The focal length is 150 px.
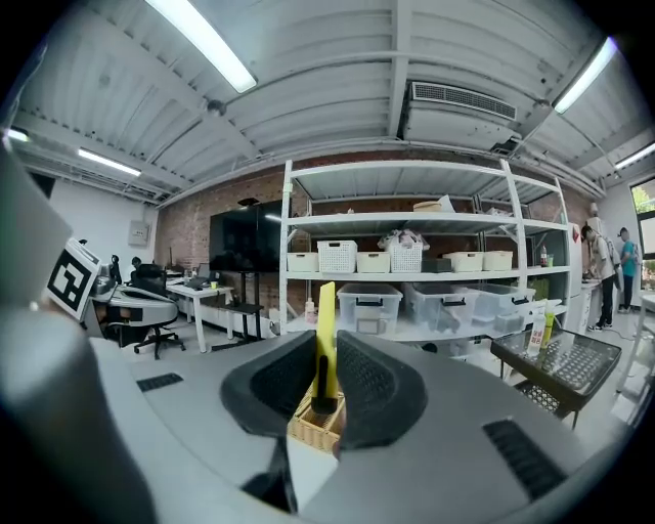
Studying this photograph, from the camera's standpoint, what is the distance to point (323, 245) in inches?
40.50

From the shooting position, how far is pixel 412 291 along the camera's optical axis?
1.085 metres

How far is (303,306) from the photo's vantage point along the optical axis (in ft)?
5.941

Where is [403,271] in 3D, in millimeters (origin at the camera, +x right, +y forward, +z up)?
(537, 1035, -82)

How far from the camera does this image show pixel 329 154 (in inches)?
71.30

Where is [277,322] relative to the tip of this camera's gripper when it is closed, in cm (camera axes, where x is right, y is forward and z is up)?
(-58.5, 160.1, -68.7)

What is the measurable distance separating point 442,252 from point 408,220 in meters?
0.811

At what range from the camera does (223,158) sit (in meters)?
2.096

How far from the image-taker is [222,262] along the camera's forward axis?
1613mm

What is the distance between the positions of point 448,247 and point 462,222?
0.609m

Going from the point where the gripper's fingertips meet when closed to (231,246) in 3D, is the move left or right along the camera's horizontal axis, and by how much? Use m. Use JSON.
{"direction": "left", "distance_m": 1.068}

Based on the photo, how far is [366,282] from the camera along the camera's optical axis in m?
1.548

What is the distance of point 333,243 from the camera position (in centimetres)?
101.1

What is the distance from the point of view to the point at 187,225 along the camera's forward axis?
2471mm

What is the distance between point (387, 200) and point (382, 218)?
0.780m

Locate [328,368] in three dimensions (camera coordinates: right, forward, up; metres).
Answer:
(0.000, 0.100, -0.080)

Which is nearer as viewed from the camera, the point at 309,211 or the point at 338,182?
the point at 338,182

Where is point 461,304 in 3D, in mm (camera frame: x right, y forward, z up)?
(833, 777, -277)

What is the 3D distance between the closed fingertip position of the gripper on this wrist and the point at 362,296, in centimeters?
89.3

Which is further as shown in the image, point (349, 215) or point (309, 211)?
point (309, 211)

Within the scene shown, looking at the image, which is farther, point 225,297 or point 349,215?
point 225,297

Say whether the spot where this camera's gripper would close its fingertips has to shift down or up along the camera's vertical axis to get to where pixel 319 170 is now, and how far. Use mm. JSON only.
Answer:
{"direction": "up", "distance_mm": 774}

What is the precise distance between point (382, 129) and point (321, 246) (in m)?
1.942

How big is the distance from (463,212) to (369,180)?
1188mm

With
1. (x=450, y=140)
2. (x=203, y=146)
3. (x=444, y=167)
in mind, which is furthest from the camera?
(x=203, y=146)

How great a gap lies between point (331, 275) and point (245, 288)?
1188 millimetres

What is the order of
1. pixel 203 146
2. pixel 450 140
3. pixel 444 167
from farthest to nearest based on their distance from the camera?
pixel 203 146 > pixel 450 140 > pixel 444 167
